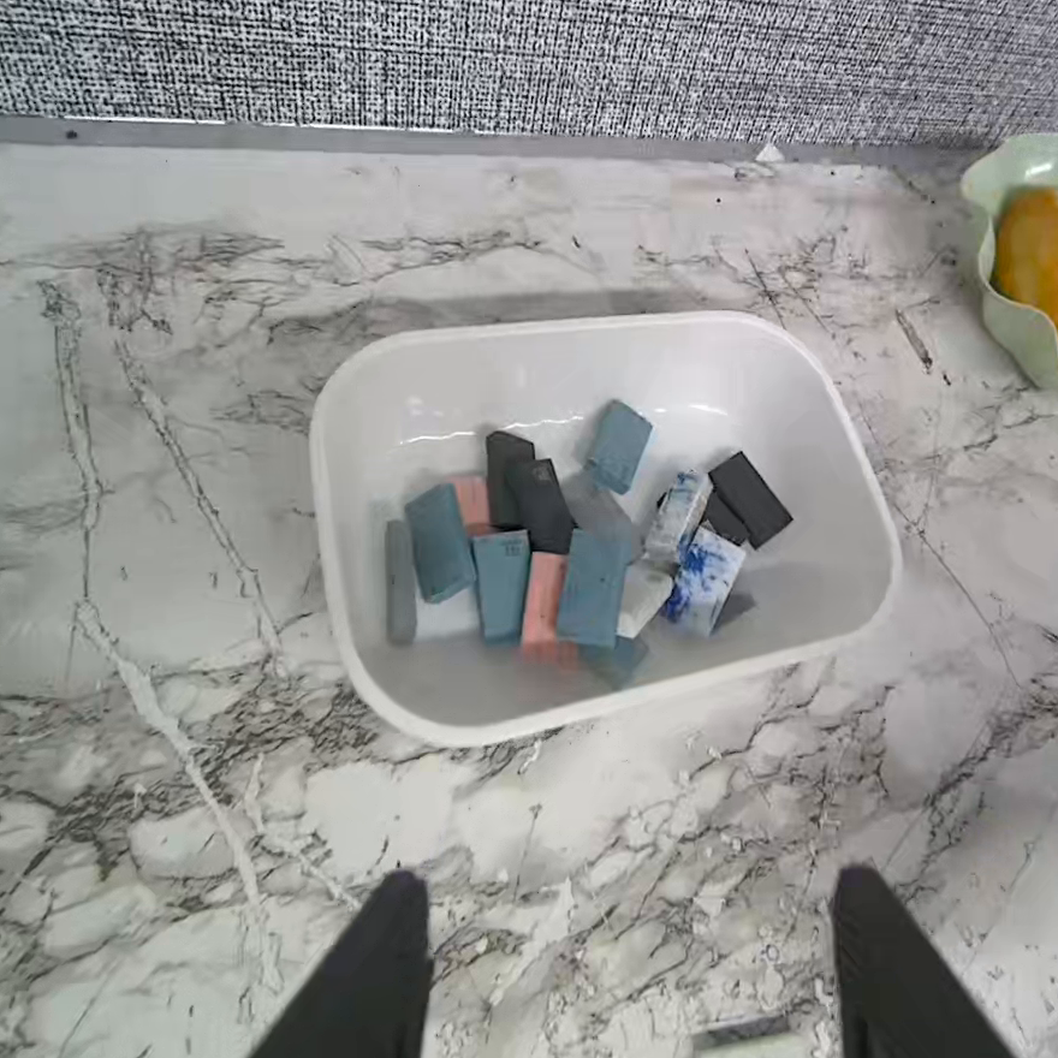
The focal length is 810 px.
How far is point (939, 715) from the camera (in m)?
0.40
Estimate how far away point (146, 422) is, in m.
0.35
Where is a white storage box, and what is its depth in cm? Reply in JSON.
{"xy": [725, 382], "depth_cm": 42.1}
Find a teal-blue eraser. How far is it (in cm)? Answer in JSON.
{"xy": [500, 552], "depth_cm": 34.9}
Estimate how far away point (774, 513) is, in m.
0.41
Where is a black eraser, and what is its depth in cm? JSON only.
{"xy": [741, 487], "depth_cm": 41.3}
